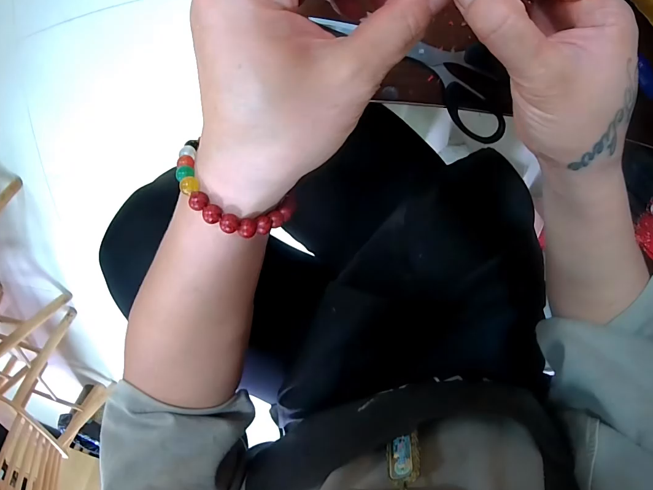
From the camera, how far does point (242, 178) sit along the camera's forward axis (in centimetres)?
13.9

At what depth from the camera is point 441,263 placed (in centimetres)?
31.6

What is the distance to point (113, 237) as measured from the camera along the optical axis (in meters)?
0.265

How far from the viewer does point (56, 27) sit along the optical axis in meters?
0.551

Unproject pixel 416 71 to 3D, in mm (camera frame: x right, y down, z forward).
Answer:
(59, -115, 228)

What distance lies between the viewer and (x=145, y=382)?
0.210m

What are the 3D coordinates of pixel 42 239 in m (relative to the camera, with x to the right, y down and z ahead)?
(-0.898, -0.023, 0.949)

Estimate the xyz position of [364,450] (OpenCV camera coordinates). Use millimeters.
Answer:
(22, 117, 194)

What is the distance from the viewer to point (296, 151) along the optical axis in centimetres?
13.1

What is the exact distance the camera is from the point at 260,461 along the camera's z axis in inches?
8.99

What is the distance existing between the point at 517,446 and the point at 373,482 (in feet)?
0.274

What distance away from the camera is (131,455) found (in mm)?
193

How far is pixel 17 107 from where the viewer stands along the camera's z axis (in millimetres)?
654
